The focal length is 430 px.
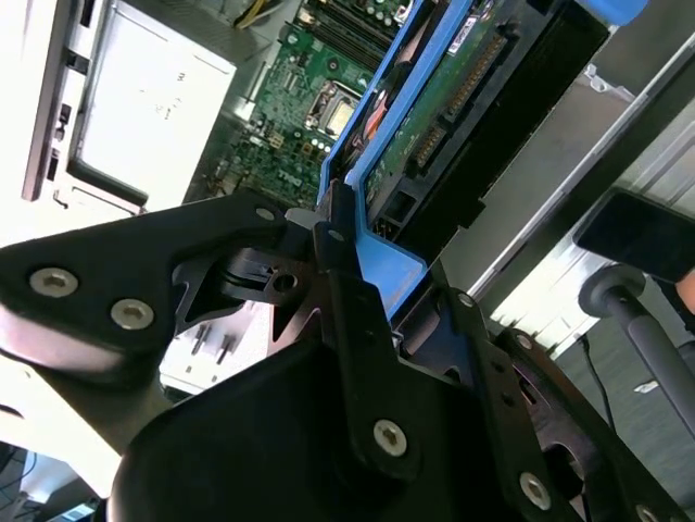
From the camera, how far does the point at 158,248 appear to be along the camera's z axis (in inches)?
3.32

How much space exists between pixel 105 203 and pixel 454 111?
0.28 m

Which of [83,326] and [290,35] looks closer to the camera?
[83,326]

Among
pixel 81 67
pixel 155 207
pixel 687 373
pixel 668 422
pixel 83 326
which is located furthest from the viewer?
pixel 668 422

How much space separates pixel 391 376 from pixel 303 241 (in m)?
0.05

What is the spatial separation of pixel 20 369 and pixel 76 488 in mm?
2427

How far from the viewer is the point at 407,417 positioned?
0.241 ft

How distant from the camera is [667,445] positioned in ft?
6.71

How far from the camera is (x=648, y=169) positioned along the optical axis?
0.47m

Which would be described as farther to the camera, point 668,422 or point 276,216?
point 668,422

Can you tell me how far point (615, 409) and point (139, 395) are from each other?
2.31 meters

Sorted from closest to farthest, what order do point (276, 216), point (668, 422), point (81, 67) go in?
point (276, 216)
point (81, 67)
point (668, 422)

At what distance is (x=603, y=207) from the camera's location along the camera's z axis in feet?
1.57

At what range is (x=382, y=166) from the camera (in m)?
0.15

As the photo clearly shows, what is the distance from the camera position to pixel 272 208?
0.379ft

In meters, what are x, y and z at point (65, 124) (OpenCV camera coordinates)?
(-0.186, -0.088, 0.282)

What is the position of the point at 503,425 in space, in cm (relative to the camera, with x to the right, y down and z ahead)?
(3.0, 3.2, 8.1)

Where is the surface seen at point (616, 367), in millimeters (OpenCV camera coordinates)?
(1120, 454, 1767)

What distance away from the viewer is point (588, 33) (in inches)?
4.31

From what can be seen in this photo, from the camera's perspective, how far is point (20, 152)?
0.29 meters

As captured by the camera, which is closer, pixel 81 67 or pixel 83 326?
pixel 83 326

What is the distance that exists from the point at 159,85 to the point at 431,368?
0.848ft
